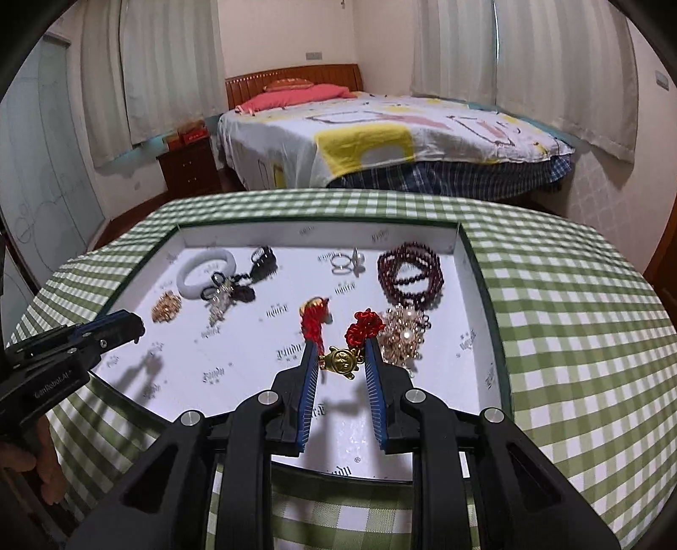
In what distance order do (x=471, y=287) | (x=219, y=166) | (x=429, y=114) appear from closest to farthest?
1. (x=471, y=287)
2. (x=429, y=114)
3. (x=219, y=166)

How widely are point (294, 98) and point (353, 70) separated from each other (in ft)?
3.486

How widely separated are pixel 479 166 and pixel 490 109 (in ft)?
3.662

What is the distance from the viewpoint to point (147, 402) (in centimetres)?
14.2

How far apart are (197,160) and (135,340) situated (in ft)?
6.836

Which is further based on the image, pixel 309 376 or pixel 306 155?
pixel 306 155

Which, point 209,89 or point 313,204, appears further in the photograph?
point 209,89

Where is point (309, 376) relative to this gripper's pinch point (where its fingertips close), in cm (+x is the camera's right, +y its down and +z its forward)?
(-1.3, -0.2, -3.9)

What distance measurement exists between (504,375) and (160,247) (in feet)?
1.143

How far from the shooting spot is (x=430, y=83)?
1426 mm

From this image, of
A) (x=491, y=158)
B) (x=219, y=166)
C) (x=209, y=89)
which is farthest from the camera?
(x=219, y=166)

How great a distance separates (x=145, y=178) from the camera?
1.745m

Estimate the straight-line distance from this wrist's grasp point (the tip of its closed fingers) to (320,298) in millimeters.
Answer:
80

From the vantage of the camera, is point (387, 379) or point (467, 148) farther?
point (467, 148)

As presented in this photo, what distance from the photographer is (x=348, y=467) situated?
115mm

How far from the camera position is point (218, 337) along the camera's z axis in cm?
18.8

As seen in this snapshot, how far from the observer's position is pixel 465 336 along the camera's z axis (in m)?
0.172

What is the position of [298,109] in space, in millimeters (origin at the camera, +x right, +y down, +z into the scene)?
(-250, -1013, 1250)

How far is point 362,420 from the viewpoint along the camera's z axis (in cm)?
13.7

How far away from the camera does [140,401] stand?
14.1 cm

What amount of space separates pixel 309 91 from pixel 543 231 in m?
2.070

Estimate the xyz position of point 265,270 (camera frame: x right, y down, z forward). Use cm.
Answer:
(-7.2, -1.3, 23.6)

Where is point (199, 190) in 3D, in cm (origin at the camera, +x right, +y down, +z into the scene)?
(-118.8, -77.6, 182.4)

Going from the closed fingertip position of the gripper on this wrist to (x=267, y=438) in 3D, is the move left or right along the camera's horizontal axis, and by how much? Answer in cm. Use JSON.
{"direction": "left", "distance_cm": 2.2}

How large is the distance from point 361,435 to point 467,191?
72.2cm

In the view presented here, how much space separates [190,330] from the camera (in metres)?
0.194

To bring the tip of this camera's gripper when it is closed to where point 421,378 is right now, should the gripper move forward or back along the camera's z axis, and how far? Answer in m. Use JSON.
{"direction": "forward", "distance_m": 0.023}
